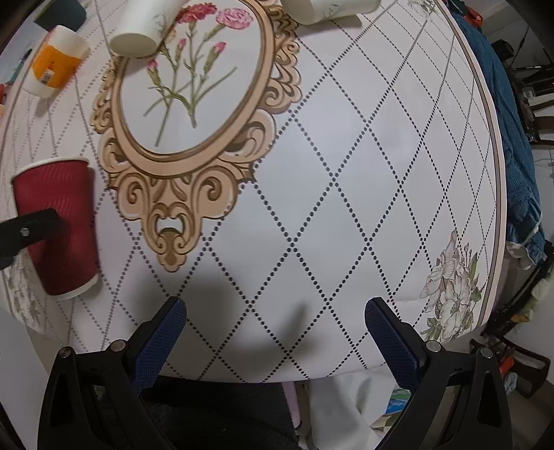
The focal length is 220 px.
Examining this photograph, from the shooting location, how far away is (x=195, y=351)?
0.20 m

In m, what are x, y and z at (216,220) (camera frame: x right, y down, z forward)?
(-0.055, -0.004, 0.195)

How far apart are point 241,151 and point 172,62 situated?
0.487ft

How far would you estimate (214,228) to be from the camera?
19.5cm

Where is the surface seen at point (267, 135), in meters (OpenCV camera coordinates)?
(-0.009, -0.085, 0.195)

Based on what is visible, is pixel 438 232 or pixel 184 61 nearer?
pixel 184 61

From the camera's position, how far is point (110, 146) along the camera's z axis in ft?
0.58

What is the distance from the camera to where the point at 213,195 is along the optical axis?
19.3cm

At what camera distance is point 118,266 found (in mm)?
185

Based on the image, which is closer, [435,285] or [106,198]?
[106,198]

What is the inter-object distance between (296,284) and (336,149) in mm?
139

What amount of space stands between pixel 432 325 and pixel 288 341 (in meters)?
0.21

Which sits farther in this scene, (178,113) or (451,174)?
(451,174)

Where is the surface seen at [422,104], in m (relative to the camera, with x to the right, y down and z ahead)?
(0.193, -0.163, 0.211)

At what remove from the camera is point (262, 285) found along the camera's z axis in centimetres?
20.3

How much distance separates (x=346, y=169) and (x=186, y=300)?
0.672 feet

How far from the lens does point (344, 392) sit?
0.54 metres

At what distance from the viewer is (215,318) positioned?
0.20m

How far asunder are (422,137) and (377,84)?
0.280 feet

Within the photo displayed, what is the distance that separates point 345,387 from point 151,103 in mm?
819

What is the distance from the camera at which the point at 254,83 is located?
0.19 metres
